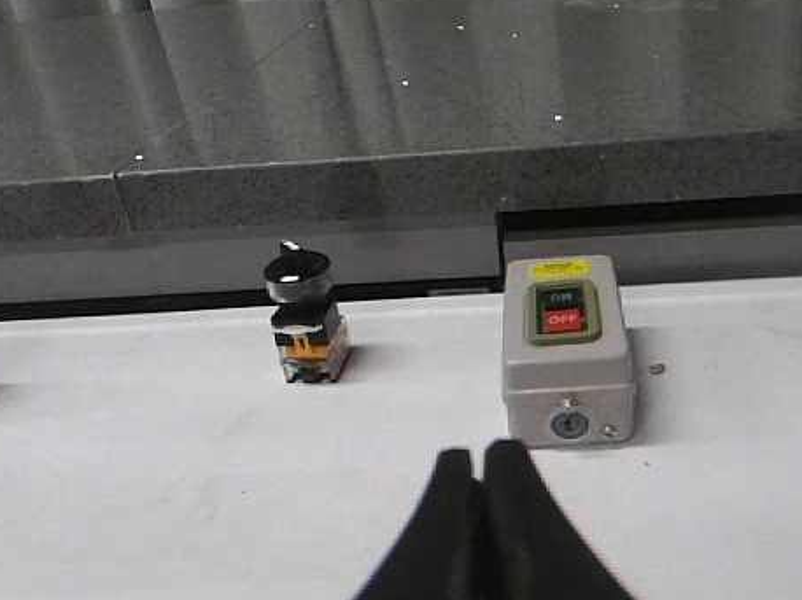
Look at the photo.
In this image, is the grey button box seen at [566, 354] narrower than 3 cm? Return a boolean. False
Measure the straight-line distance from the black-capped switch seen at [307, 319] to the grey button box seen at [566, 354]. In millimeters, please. About 145 mm
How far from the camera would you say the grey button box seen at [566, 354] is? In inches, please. About 14.7 in
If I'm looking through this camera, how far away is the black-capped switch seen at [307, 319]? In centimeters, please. About 44.2 cm
